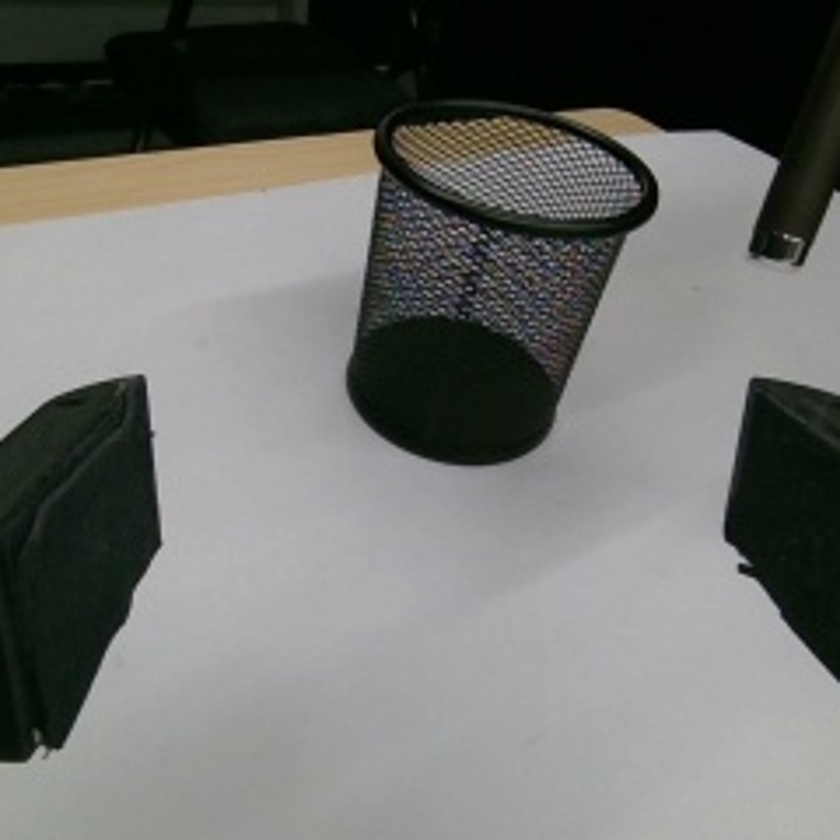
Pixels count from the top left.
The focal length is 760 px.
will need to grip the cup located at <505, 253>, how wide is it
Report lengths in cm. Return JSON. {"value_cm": 7.3}
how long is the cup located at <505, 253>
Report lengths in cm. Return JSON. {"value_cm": 12.5}
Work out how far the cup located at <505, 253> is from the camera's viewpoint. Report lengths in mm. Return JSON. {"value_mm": 216}
